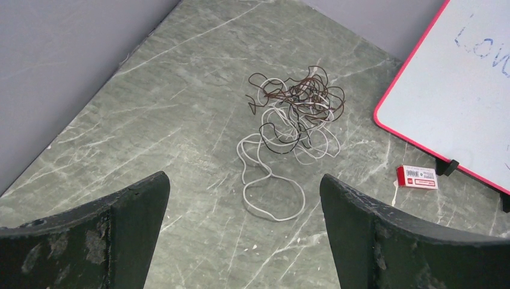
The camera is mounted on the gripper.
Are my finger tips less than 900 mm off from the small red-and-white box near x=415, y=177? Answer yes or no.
yes
